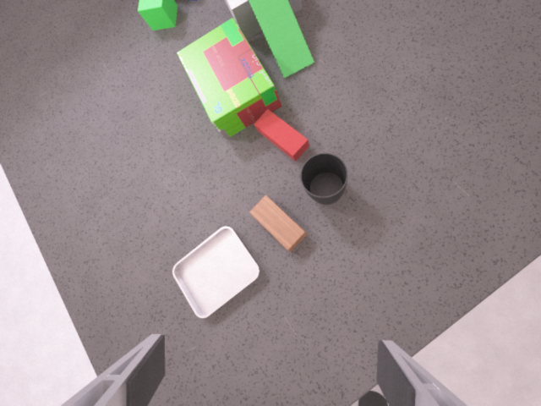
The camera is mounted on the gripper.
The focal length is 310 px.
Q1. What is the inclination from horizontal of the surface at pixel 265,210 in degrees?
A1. Around 0°.

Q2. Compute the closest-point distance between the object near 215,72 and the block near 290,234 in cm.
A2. Around 11.2 centimetres.

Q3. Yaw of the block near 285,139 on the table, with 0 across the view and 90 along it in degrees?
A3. Around 44°.

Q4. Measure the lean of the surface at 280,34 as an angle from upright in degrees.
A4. Around 59°.

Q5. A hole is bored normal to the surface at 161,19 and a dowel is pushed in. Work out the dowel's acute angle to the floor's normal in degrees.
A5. Around 90°.

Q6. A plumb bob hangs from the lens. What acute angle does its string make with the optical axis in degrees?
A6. Around 19°.

